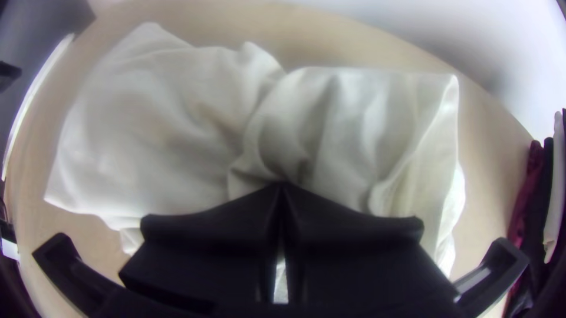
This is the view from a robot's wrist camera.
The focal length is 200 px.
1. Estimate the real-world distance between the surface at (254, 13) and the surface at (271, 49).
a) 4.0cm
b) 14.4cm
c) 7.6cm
c)
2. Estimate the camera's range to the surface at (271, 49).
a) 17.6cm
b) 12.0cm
a)
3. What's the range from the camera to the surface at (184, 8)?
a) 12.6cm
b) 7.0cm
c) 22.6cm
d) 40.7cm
c)
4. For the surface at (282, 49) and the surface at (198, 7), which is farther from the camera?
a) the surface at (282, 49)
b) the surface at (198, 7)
b)
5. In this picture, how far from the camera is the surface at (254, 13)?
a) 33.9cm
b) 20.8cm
b)
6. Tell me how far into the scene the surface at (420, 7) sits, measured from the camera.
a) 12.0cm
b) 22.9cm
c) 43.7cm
b)
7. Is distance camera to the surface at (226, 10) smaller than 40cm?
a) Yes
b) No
a)
